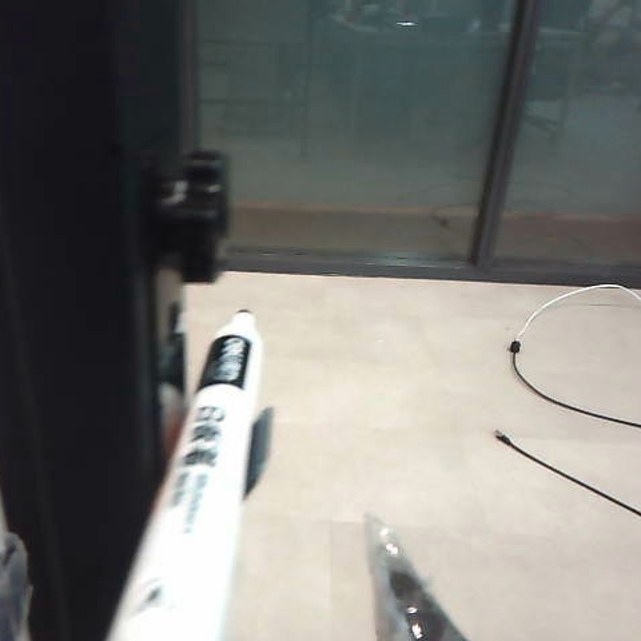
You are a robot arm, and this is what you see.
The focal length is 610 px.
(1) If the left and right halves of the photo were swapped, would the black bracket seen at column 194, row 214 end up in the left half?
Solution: no
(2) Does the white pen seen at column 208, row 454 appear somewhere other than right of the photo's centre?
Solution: yes
